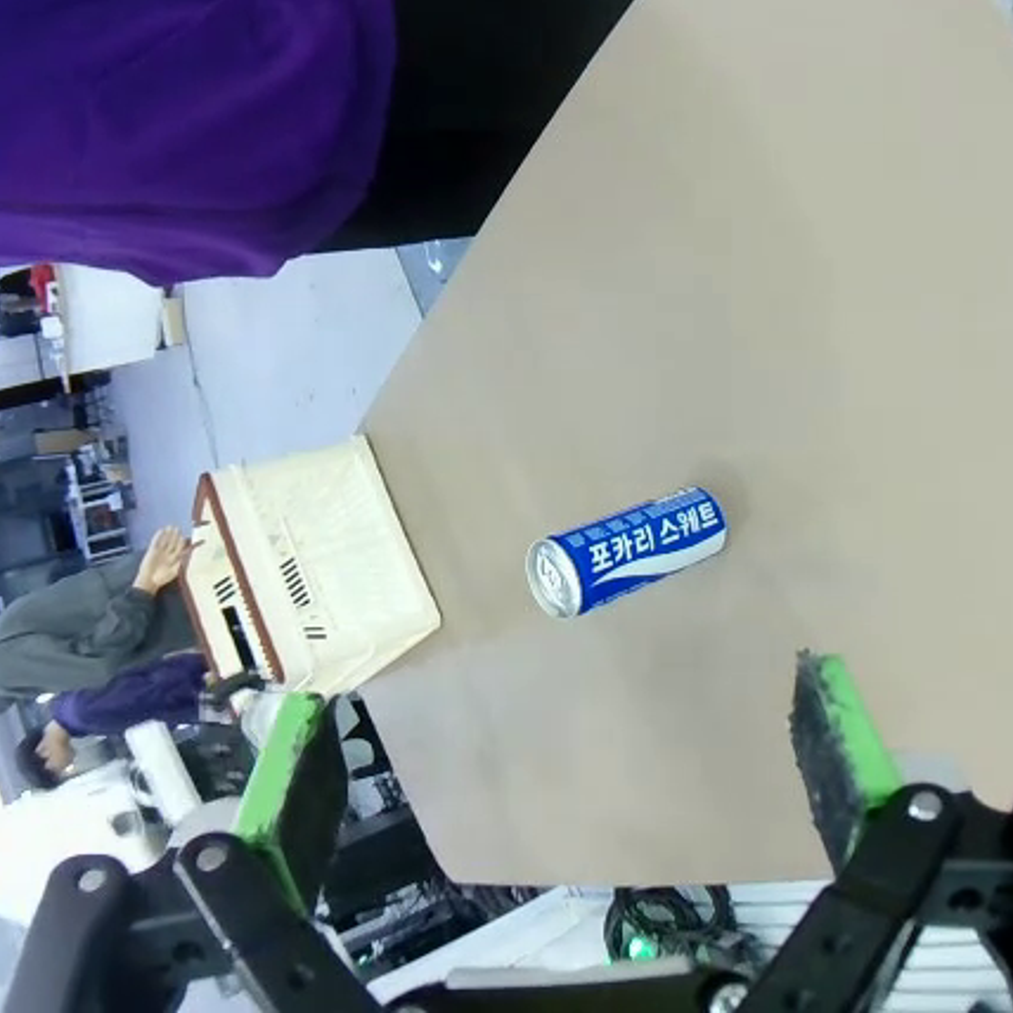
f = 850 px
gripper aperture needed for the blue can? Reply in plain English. A gripper closing on the blue can needs an opening of about 4.9 cm.
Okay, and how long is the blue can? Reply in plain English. The longest measurement of the blue can is around 13.9 cm.
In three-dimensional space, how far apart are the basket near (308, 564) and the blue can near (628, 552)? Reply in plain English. The estimated distance from the blue can to the basket is 50.9 cm.
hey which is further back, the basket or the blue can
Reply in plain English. Between the basket and the blue can, the object deeper in the scene is the basket.
